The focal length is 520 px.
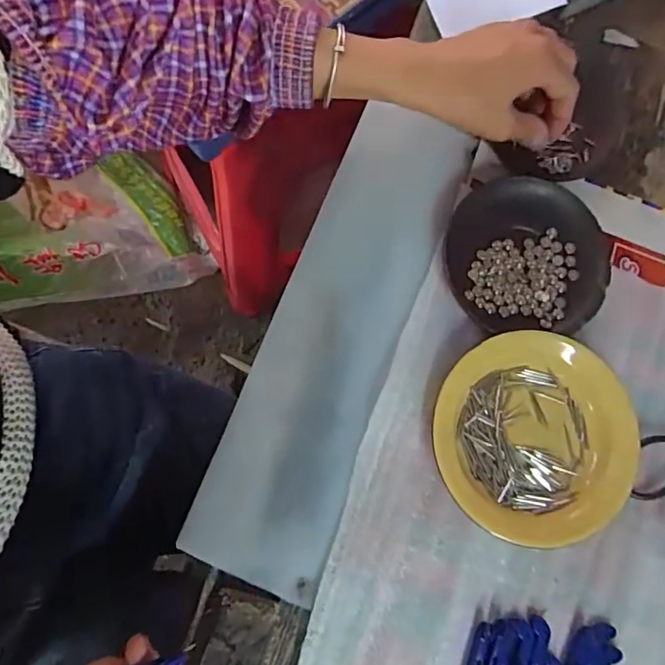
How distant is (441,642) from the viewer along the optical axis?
0.316 m

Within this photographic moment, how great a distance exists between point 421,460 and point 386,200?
7.13 inches

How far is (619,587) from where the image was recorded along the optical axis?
1.097 ft

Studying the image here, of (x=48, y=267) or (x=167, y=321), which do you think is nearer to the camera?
(x=48, y=267)

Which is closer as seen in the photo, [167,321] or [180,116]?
[180,116]

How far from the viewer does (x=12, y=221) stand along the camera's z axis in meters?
0.779

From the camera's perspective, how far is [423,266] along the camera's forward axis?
36.1cm

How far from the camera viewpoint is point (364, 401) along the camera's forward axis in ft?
1.093

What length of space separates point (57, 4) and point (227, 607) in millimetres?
330

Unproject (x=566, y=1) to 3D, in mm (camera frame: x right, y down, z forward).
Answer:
(178, -251, 393)

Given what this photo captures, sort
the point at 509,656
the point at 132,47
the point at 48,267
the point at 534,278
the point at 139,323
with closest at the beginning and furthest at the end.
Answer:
the point at 132,47
the point at 509,656
the point at 534,278
the point at 48,267
the point at 139,323

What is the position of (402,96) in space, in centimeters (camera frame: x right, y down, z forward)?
(4.5, -15.2, 33.3)

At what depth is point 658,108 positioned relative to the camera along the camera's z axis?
0.415m

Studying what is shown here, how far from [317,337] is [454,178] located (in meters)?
0.154

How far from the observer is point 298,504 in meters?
0.320

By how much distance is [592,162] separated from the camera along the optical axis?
394 millimetres

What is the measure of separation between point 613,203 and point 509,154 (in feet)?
0.298

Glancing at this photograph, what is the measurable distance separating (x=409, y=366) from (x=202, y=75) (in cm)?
22.2

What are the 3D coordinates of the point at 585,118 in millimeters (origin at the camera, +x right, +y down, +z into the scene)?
(196, -166, 400)

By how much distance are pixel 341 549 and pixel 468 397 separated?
0.128m

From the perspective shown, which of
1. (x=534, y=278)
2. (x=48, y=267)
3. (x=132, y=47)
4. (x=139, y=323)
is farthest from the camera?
(x=139, y=323)

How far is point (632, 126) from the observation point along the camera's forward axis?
40.7 centimetres

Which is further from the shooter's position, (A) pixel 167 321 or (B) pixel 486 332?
(A) pixel 167 321
